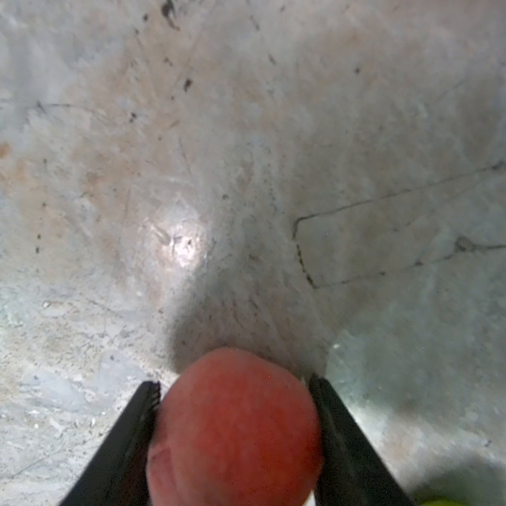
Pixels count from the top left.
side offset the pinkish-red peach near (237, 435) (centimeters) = 0.2 right
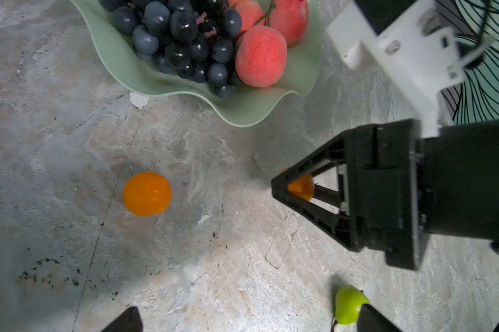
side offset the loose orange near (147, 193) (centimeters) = 6.9 left
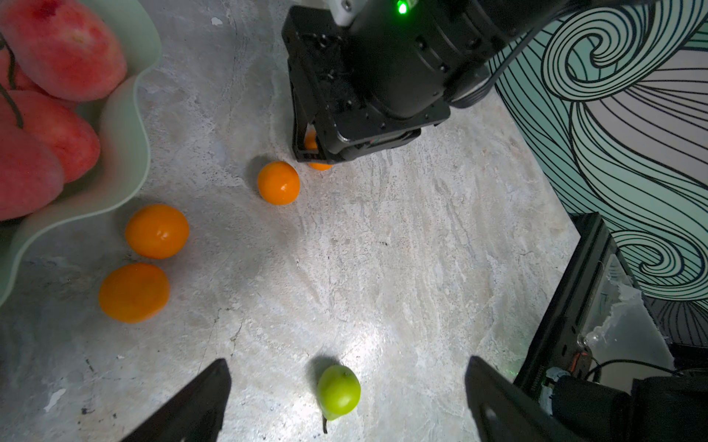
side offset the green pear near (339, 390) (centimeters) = 0.5 left
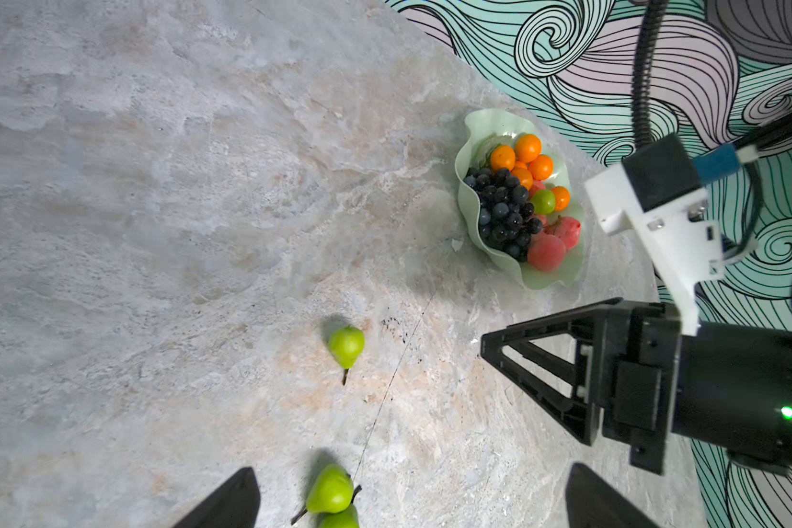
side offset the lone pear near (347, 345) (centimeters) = 5.2 left
